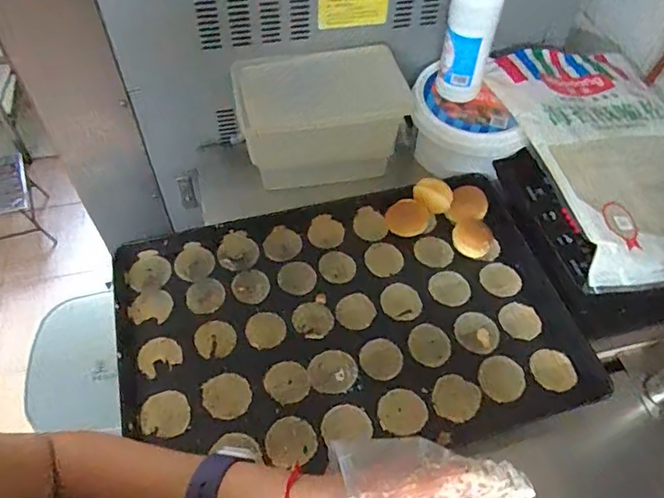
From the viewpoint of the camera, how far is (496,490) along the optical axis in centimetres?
29.8

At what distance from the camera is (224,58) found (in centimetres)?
85.1

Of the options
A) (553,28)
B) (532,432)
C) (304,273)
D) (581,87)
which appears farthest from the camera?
(553,28)

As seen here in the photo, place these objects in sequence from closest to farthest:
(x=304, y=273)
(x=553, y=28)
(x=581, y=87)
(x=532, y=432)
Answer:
1. (x=532, y=432)
2. (x=304, y=273)
3. (x=581, y=87)
4. (x=553, y=28)

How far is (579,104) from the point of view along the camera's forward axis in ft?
2.793

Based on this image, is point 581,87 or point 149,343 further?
point 581,87

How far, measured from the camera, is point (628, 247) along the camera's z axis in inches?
27.59

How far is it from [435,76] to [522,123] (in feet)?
0.581

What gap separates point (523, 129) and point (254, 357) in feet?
1.718

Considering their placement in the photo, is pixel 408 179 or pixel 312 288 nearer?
pixel 312 288

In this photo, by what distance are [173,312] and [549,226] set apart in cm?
56.7

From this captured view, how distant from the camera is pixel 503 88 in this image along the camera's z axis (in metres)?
0.855

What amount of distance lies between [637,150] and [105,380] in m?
1.019

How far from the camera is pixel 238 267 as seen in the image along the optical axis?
2.557 feet

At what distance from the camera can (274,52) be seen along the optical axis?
83.5 centimetres

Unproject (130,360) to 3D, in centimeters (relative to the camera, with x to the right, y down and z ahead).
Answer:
(-26.4, 14.7, 69.4)

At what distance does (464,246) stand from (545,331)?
0.555 ft

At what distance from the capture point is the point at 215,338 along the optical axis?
716 millimetres

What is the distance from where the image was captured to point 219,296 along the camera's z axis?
29.52 inches

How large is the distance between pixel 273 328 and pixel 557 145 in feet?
1.577

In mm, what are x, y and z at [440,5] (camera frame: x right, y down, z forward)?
(176, -395, 850)

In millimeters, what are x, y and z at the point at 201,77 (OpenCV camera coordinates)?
(-222, -292, 896)

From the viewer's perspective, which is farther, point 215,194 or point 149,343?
point 215,194
